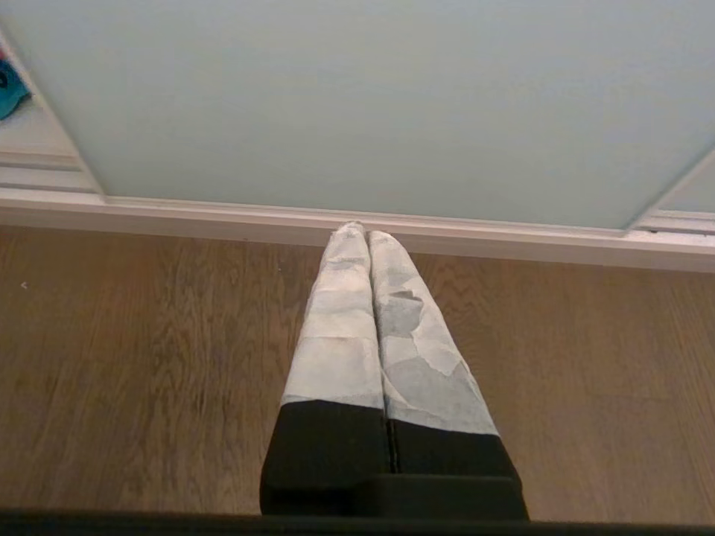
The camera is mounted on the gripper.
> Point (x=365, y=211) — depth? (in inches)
Roughly 28.6 in
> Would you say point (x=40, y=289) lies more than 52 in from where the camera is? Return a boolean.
False
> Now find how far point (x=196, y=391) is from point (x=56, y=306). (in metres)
Roughly 0.264 m
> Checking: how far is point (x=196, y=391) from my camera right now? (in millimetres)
Roughly 669 mm
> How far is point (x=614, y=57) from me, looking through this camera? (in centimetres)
Roughly 49.3 cm
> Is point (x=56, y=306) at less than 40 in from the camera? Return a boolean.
True
